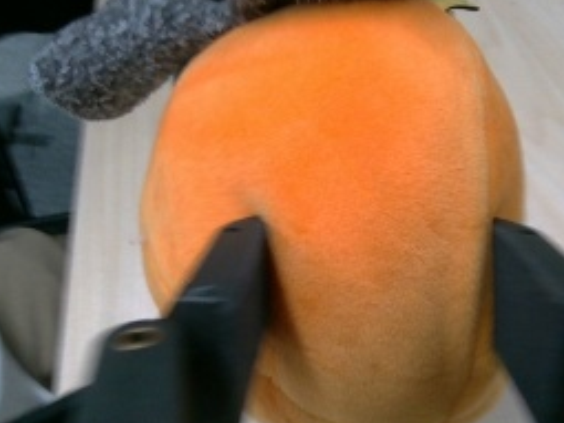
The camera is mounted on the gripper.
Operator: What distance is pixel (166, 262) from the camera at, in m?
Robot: 0.113 m
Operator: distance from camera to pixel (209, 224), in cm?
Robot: 10.2 cm
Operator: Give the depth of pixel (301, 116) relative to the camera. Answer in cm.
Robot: 9.7 cm
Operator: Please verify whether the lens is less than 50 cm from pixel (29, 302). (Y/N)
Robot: Y
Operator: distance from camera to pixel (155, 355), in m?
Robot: 0.063 m
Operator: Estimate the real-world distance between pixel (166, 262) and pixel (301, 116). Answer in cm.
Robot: 4.6 cm
